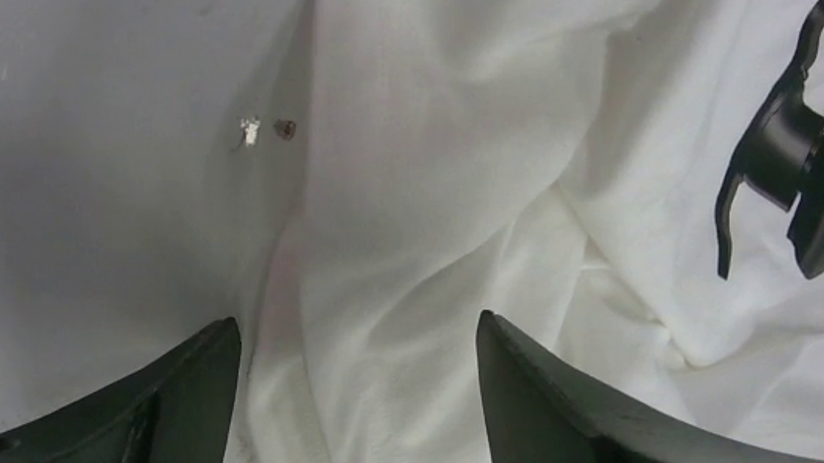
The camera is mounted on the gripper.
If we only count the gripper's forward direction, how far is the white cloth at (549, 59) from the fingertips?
5.8 centimetres
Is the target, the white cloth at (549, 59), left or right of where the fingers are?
right
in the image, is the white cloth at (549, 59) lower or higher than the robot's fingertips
higher
